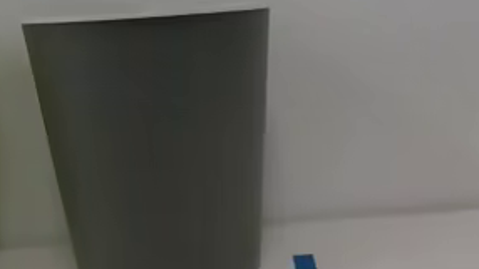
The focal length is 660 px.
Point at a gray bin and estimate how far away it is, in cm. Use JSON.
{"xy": [158, 156], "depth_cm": 47.6}
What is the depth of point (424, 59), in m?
0.672
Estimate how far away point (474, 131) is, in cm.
69.5
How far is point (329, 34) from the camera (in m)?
0.658
